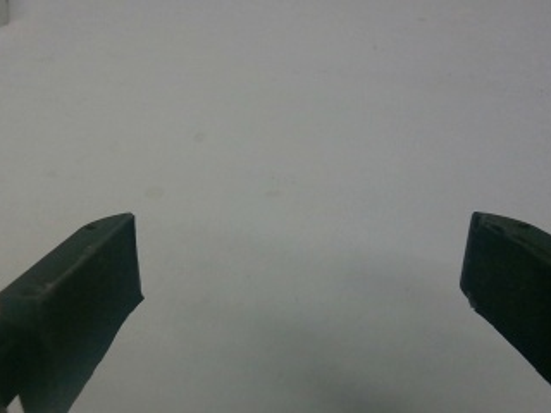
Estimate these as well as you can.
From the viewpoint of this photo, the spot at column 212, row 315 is 144 millimetres away.
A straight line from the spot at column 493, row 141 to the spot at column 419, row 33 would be 113 millimetres long.
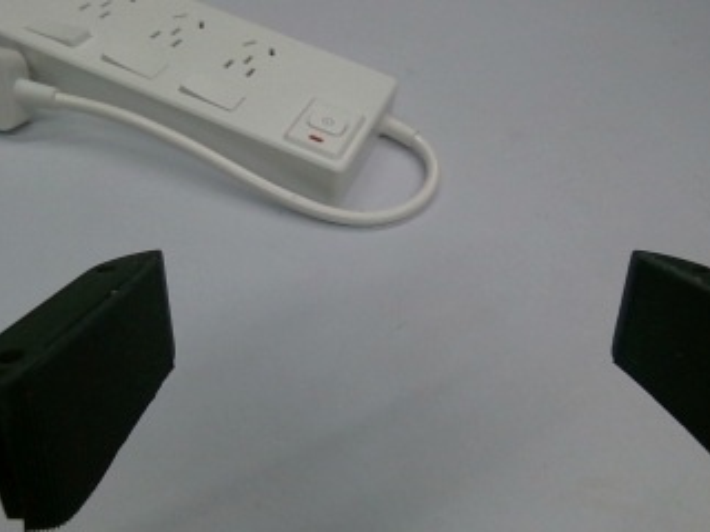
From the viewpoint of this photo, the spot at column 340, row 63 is 268 millimetres away.
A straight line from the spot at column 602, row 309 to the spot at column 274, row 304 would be 156 millimetres long.
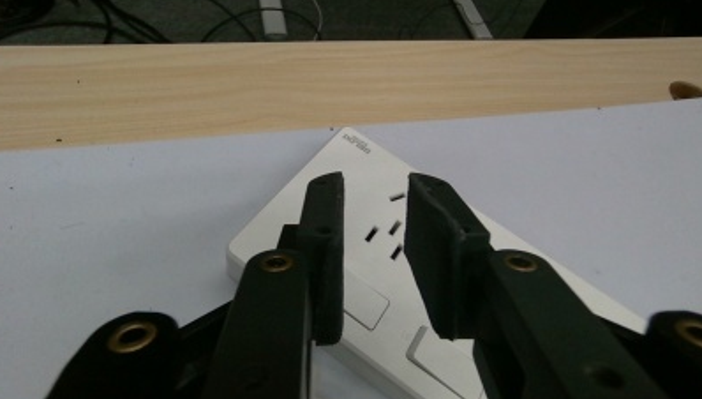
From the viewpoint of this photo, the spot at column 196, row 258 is 165 millimetres away.
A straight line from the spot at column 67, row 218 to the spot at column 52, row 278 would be 27 millimetres long.
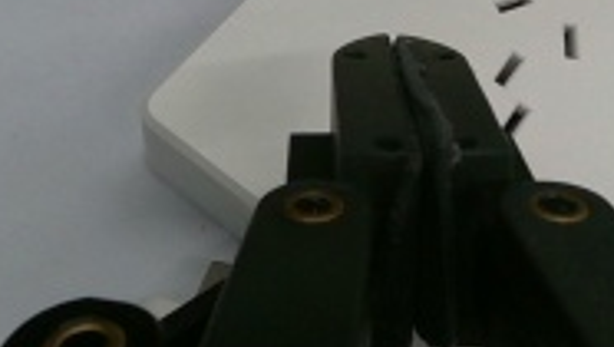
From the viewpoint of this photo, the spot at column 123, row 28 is 158 millimetres away.
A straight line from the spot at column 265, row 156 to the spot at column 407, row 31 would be 38 millimetres long.
